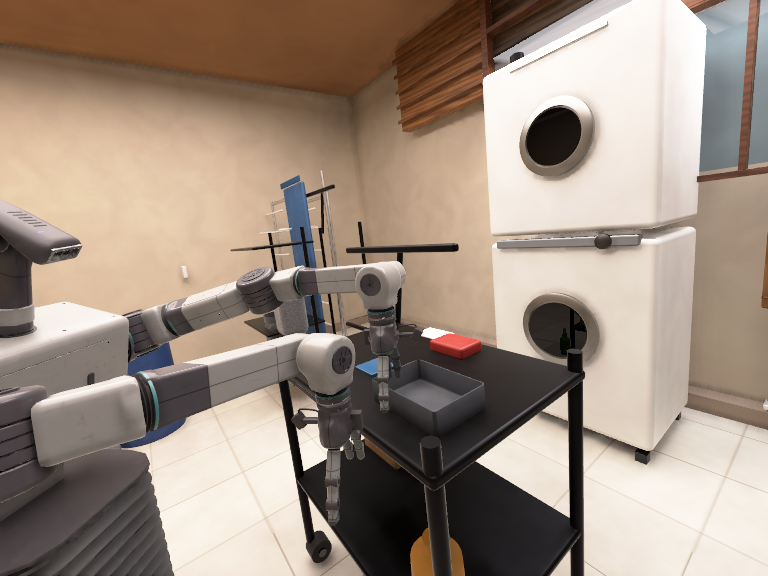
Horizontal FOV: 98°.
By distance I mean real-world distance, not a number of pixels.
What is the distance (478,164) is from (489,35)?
3.042ft

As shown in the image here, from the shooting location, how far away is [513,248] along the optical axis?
6.360 feet

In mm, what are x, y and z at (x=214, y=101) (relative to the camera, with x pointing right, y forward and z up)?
(-1733, 3431, 1907)

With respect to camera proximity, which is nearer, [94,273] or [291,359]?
[291,359]

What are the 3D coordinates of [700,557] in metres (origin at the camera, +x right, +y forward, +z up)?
(1.123, 1.191, -0.956)

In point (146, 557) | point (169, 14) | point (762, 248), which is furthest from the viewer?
point (169, 14)

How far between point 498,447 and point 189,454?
189.6 centimetres

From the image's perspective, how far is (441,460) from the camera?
0.570 meters

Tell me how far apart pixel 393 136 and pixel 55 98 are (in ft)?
9.870

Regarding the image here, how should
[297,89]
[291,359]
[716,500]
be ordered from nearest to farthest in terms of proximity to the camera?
[291,359] < [716,500] < [297,89]

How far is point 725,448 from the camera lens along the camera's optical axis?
1.680m

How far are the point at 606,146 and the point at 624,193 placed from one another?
0.739ft

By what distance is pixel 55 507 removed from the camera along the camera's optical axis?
666 millimetres

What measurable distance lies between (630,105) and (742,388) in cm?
174.2

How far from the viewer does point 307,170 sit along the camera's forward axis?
407.0 cm

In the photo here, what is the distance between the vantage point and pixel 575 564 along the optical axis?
3.182ft

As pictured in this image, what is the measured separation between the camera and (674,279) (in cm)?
158.4

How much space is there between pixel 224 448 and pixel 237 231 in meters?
2.301

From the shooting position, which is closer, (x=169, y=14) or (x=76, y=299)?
(x=169, y=14)

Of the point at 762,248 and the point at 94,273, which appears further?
the point at 94,273

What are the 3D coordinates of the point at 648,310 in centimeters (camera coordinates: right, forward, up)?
(116.9, 148.3, -9.9)

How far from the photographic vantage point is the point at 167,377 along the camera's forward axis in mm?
412

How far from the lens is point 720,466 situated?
5.164 ft
